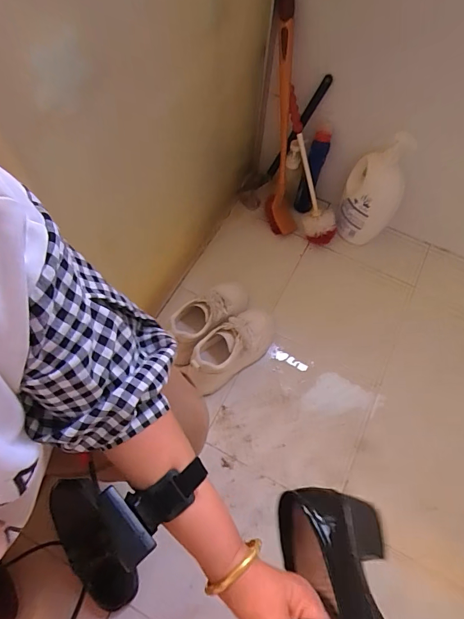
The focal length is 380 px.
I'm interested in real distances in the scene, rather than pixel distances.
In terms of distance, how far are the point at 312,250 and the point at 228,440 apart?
1.798 feet

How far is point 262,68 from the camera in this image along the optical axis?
0.849 metres

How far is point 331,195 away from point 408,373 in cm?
60.6

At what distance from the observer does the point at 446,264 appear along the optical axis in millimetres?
1034

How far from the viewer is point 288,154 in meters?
0.981

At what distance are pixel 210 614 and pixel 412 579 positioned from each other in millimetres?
380

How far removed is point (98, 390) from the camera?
0.315m

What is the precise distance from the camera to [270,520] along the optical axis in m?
0.752

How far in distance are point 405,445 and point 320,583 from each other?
0.525 meters

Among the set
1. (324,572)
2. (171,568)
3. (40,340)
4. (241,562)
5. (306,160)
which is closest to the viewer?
(40,340)

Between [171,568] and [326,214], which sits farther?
[326,214]

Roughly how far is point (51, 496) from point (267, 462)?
412mm

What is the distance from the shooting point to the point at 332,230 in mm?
1015

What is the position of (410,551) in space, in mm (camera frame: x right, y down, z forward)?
(341, 463, 735)

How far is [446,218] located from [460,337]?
1.016ft

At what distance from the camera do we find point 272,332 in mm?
898

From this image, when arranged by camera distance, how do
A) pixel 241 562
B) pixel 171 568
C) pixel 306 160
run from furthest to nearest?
pixel 306 160 → pixel 171 568 → pixel 241 562

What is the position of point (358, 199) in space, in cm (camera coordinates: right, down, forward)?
(30.7, -26.9, 93.5)

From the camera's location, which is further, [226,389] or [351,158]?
[351,158]

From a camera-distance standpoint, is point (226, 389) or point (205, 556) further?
point (226, 389)

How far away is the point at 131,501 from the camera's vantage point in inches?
14.16

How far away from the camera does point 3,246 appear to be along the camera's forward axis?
209 millimetres

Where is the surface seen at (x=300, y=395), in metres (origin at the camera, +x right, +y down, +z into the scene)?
(0.158, 0.198, 0.882)
